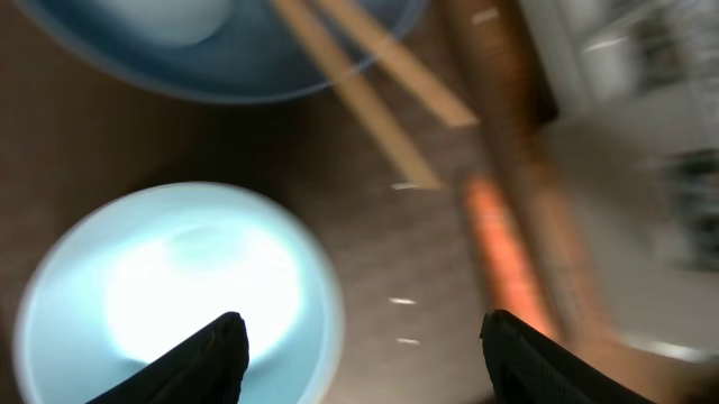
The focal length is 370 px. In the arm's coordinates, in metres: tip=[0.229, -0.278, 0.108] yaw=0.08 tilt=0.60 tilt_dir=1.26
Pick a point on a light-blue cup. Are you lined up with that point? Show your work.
Light-blue cup: at (193, 251)
Spot straight below the gripper: (311, 280)
Gap right in the image ≈ -0.061 m
Gap up in the image ≈ 0.015 m
Image right, in the arm's axes = (cos(yaw), sin(yaw)) = (cos(0.08), sin(0.08)) = (0.997, 0.080)
Image up, in the arm's axes = (-sin(yaw), cos(yaw)) = (-0.080, 0.997)
Move = gap right × image right + gap up × image up = -0.061 × (0.997, 0.080) + 0.015 × (-0.080, 0.997) = (-0.062, 0.010) m
Goal = tip + move = (0.229, -0.278) + (-0.062, 0.010) = (0.167, -0.268) m
Distance to move = √((-0.062)² + 0.010²) = 0.063 m
Lined up (within 0.02 m)? 0.063 ≥ 0.02, so no
